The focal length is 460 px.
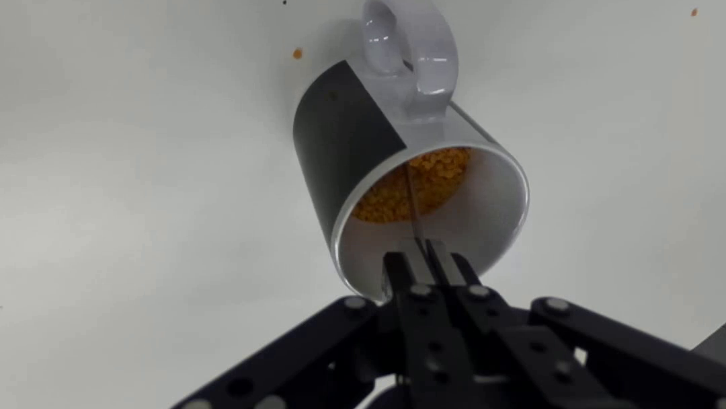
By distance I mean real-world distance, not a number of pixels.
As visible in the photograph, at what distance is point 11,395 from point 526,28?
43.3cm

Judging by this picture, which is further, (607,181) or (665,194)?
(665,194)

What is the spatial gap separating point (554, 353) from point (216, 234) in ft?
0.770

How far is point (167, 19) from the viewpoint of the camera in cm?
20.9

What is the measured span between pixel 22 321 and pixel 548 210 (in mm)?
383

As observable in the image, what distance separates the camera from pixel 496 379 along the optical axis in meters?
0.099

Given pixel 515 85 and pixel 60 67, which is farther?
pixel 515 85

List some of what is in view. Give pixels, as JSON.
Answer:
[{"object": "thin utensil", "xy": [413, 193]}, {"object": "white mug", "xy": [493, 193]}]

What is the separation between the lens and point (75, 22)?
0.198 m

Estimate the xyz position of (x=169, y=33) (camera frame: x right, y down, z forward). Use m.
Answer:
(-0.091, -0.080, 0.212)

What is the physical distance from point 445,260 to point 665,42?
0.250 meters

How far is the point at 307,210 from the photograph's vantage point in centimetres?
29.9

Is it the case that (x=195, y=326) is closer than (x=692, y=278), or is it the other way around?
(x=195, y=326)

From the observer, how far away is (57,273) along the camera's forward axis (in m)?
0.272

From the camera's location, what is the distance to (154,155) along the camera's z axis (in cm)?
24.5

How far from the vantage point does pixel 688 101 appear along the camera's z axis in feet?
1.118

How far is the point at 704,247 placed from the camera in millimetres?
470

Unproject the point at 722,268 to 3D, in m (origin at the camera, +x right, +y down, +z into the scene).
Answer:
(0.373, 0.067, 0.505)
